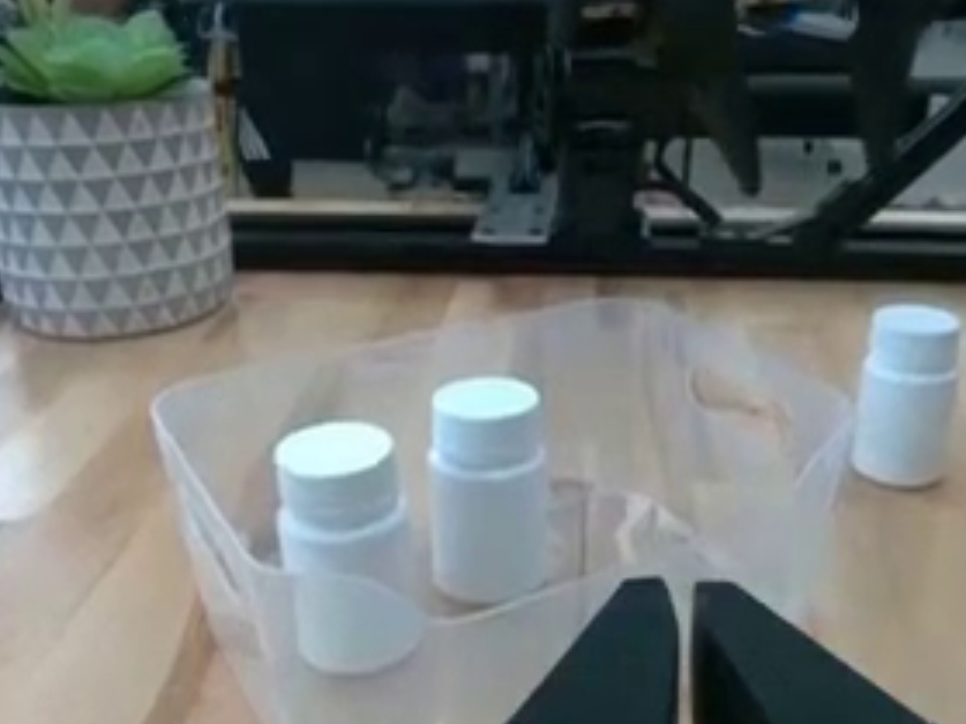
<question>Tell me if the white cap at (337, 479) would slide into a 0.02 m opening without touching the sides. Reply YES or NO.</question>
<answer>NO</answer>
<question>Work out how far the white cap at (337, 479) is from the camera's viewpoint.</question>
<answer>32.0 cm</answer>
